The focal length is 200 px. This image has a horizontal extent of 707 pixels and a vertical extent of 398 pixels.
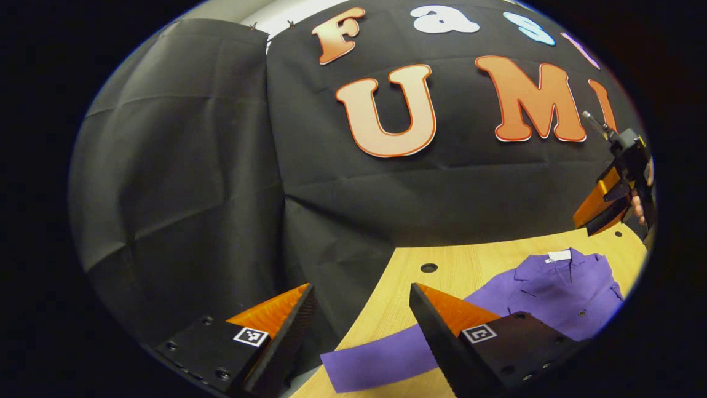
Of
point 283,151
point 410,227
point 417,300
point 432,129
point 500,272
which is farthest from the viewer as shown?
point 283,151

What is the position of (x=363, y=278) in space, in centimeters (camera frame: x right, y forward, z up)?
(4.0, 80.8, -40.3)

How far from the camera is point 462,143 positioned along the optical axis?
0.525 metres

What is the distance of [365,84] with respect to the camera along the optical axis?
1.955ft

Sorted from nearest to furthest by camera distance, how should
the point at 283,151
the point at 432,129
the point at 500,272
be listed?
the point at 500,272, the point at 432,129, the point at 283,151

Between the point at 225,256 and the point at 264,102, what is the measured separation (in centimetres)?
74.8

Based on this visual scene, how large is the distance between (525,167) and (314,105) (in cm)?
83.1

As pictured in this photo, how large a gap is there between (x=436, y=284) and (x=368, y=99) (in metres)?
0.713

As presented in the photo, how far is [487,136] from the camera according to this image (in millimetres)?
477

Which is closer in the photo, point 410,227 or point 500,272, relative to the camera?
point 500,272

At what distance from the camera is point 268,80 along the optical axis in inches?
29.02

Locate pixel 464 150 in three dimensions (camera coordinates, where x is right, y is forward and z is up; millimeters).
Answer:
(346, 530, 175)

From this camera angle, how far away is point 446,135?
1.774 ft

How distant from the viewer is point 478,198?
1.844 ft

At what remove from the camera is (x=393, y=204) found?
28.19 inches

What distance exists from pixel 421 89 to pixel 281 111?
0.613 m

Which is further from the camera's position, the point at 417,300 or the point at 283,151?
the point at 283,151

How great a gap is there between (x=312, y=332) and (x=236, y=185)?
80.8 centimetres

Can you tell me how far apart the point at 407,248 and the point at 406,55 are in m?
0.831

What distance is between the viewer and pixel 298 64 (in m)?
0.684

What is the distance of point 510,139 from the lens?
0.435m

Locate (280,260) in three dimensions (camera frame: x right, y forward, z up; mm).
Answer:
(-319, 770, -299)

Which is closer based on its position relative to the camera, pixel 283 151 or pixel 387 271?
pixel 387 271
